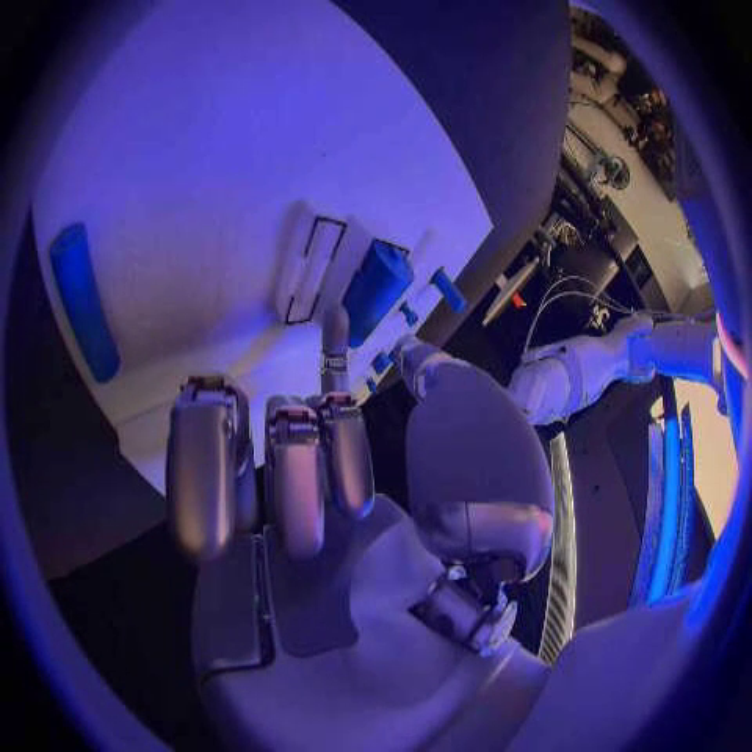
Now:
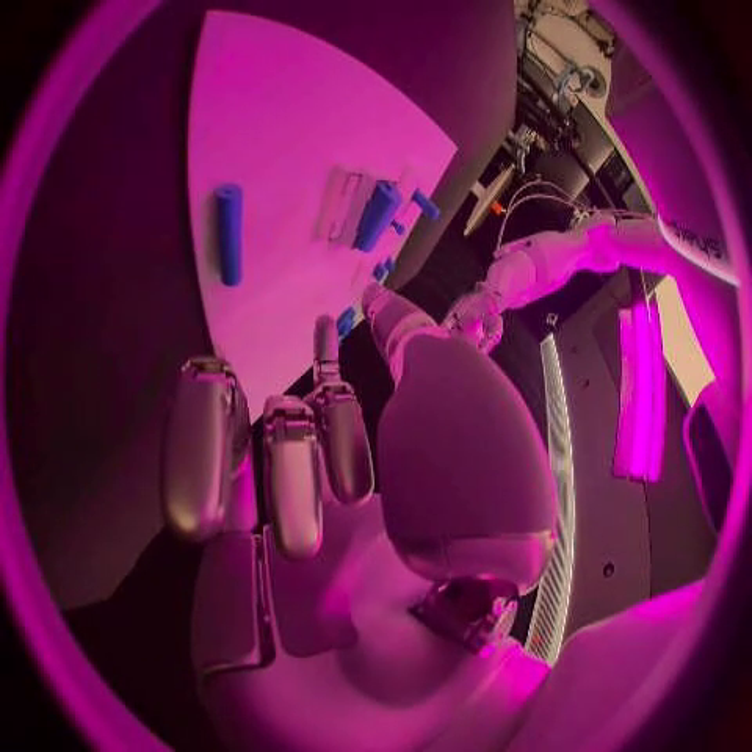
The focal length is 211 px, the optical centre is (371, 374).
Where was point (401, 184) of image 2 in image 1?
[415, 256]
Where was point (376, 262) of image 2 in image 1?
[376, 353]
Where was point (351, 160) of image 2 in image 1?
[332, 198]
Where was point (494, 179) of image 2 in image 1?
[518, 271]
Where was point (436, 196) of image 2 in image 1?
[461, 282]
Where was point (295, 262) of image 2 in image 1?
[240, 344]
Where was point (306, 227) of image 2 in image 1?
[251, 297]
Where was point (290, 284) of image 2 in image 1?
[236, 371]
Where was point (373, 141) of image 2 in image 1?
[374, 176]
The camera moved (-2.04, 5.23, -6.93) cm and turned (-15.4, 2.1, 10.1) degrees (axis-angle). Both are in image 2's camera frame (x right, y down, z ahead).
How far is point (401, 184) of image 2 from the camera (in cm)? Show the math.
Match in image 1: (415, 256)
Lens distortion: too large to triangulate
Depth ≈ 21.8 cm
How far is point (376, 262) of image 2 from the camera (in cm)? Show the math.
Match in image 1: (376, 353)
Lens distortion: too large to triangulate
Depth ≈ 34.4 cm
